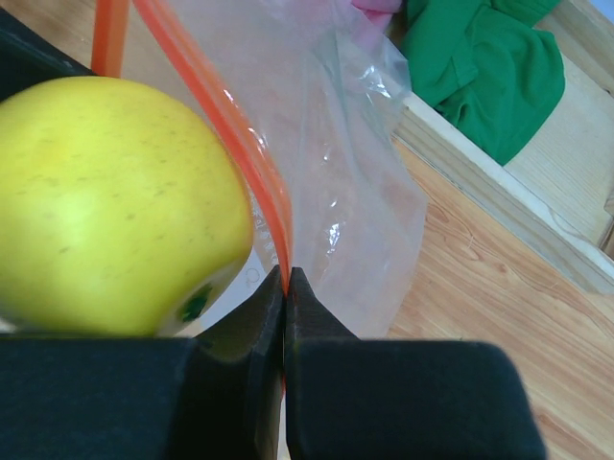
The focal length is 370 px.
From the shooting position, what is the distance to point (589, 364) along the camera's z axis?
0.404 meters

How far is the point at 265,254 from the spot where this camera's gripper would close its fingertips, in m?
0.192

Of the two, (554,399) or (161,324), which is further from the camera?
(554,399)

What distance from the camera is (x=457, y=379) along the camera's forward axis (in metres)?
0.031

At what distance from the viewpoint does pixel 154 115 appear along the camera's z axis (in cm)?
9.4

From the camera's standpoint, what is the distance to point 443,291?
1.238 ft

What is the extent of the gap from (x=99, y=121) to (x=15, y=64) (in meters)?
0.047

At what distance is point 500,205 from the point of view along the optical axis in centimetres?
37.2

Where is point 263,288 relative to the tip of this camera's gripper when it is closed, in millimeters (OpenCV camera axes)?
(-6, 0, -33)

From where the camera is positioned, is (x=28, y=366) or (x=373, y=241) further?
(x=373, y=241)

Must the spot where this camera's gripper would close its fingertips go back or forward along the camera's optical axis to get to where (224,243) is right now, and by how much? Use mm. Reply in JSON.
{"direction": "back", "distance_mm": 51}

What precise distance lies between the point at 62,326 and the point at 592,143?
0.535 m

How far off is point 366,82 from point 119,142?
12.40 inches

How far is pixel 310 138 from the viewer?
0.361 meters

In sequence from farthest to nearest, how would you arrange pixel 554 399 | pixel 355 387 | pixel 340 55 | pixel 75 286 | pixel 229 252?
pixel 554 399
pixel 340 55
pixel 229 252
pixel 75 286
pixel 355 387

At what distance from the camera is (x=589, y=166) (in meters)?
0.426

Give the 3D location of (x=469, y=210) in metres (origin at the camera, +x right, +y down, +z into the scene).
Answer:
(0.175, -0.018, 0.393)

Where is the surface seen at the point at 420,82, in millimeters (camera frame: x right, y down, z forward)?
(107, -133, 340)

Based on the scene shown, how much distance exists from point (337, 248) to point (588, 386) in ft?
1.055

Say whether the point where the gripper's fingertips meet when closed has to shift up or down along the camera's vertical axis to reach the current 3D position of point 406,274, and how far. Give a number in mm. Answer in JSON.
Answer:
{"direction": "down", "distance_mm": 27}

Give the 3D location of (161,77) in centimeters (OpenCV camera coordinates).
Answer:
(-13.3, -14.1, 34.7)

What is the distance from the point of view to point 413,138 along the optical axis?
0.368m

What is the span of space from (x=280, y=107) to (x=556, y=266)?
13.42 inches

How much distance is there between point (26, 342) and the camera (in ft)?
0.109

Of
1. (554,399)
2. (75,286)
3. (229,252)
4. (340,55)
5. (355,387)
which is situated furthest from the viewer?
(554,399)

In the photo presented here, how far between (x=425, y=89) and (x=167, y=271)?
12.84 inches

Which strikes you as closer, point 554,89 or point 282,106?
point 282,106
